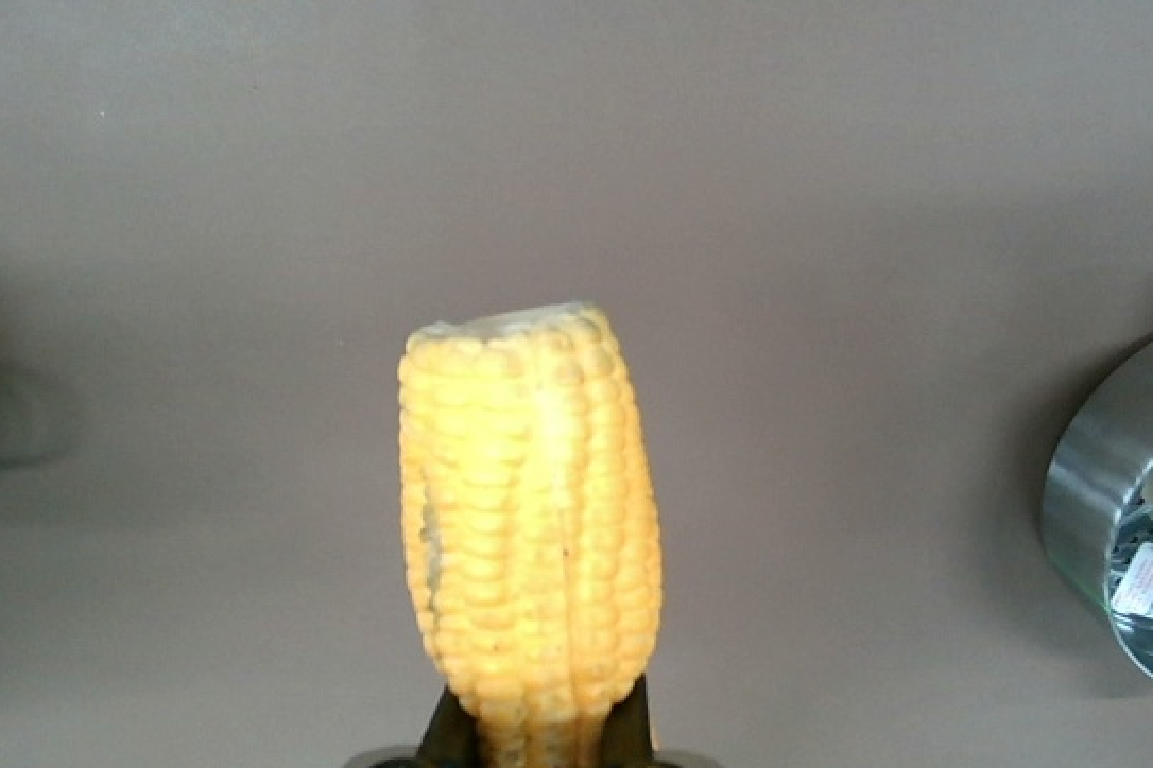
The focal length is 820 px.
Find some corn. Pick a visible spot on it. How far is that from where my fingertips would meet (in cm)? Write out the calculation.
Where the fingertips would meet: pixel (552, 720), depth ~ 16.4 cm
Corn: pixel (531, 550), depth ~ 13.0 cm
Ahead = object depth - fingertip depth = 13.0 - 16.4 = -3.4 cm
Right of the fingertips ~ -0.1 cm
Down from the fingertips ~ -3.9 cm
Straight-line distance = sqrt(ahead**2 + right**2 + down**2) = sqrt((-3.4)**2 + (-0.1)**2 + (-3.9)**2) = 5.2 cm
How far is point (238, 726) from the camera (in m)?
0.607
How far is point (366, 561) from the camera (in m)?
0.551
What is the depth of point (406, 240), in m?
0.468
